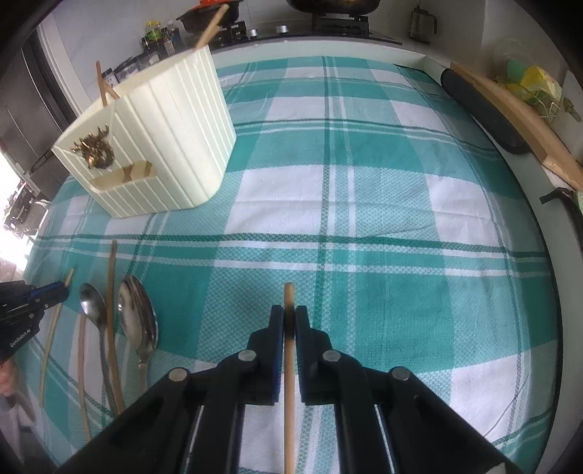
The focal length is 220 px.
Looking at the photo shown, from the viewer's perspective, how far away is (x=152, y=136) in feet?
0.397

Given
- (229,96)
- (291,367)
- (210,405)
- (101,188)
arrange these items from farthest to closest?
(229,96)
(101,188)
(291,367)
(210,405)

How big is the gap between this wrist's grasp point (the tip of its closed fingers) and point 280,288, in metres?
0.027

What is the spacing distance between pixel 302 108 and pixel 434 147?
0.595ft

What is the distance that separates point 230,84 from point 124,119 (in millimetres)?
351

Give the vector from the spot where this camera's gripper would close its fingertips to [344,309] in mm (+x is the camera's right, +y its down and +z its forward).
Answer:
(36, 1, 12)

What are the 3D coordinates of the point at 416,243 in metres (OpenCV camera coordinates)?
(0.100, -0.007, 0.155)

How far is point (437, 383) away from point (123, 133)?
0.278 metres

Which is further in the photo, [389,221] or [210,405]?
[389,221]

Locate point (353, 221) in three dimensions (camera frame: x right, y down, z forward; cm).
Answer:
(5.1, -2.5, 17.0)

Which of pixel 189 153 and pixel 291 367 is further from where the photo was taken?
pixel 189 153

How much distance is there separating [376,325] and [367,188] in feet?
0.381

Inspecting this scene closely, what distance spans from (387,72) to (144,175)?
49.8cm

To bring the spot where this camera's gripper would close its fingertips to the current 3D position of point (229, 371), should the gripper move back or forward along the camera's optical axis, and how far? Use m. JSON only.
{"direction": "back", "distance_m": 0.059}

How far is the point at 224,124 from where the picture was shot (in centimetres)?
20.1

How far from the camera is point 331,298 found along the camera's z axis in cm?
14.5

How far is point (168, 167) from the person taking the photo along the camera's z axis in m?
0.150

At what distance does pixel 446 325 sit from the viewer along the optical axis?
0.403 feet

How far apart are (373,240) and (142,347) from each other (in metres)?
0.197

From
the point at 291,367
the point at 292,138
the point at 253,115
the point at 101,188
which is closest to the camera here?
the point at 291,367

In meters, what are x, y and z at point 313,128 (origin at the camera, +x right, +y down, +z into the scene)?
(0.030, -0.146, 0.234)

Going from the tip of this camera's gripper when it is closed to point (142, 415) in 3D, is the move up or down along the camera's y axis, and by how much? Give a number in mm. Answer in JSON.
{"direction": "down", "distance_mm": 17}

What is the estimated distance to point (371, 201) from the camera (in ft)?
0.581

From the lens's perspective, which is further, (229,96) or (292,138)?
(229,96)

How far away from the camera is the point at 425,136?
0.214 metres

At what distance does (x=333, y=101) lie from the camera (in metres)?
0.265

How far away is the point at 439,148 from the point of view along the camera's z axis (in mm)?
202
